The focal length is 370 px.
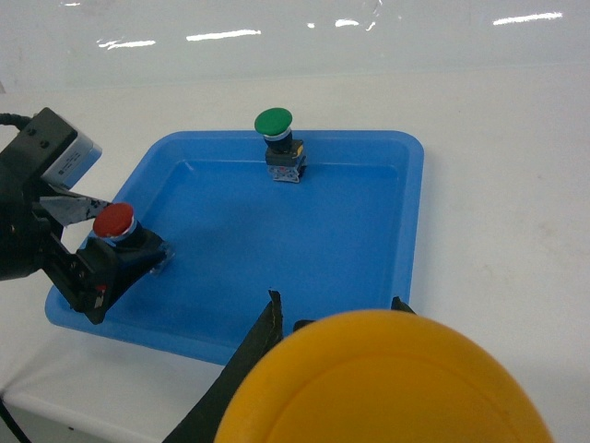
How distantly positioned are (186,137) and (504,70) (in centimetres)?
40.4

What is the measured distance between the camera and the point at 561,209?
32.0 centimetres

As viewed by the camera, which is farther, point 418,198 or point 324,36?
point 324,36

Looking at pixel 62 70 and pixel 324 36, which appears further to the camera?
pixel 62 70

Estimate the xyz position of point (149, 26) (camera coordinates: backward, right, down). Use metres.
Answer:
(-0.601, -0.249, -0.334)

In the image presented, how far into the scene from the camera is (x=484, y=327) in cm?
27.4

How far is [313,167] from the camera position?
1.351ft

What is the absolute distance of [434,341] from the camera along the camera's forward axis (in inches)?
2.70

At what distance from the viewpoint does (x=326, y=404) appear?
60 millimetres

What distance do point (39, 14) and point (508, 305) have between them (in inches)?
33.53

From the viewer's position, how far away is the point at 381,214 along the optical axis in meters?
0.354

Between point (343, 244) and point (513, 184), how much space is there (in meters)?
0.171

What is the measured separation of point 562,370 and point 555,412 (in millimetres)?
29

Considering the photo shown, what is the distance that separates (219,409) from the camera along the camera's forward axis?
0.226ft

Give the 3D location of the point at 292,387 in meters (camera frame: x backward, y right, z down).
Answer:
(-0.063, -0.002, 0.027)

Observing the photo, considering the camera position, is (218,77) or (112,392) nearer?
(112,392)

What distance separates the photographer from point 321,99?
1.646ft

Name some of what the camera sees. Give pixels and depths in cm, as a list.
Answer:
- shallow blue tray (406,232): 30.2 cm
